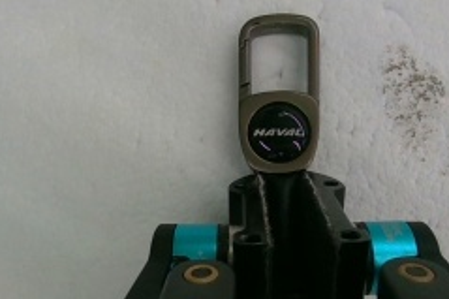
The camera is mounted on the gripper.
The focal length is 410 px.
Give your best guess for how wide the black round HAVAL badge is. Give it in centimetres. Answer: 1.3 cm.
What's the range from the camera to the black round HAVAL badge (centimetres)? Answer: 8.8 cm.
